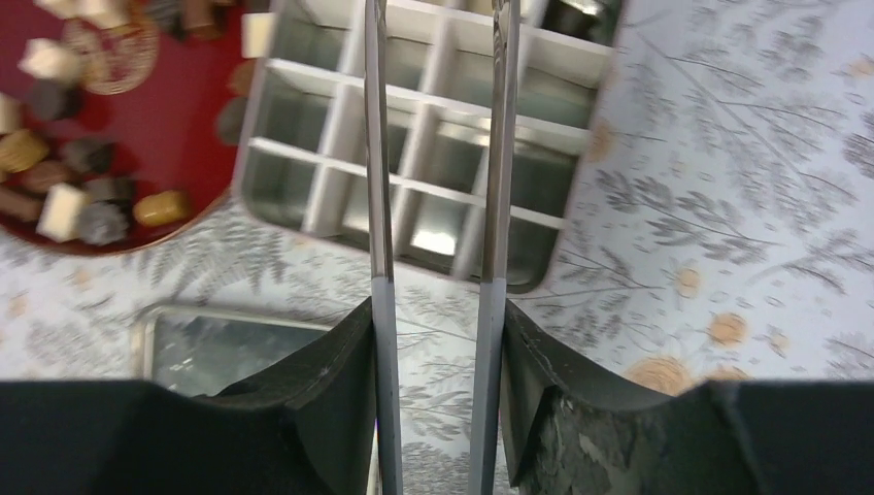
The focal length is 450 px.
Question: Pulling the red plate at (159, 95) to centre it in the picture: is the trailing edge its right or left side?
Answer: left

Question: Suppose two copies of the red plate at (159, 95) slid sideways at the same speed in opposite directions. Which way, right or left, is the one that exits the photo last going?
Answer: right

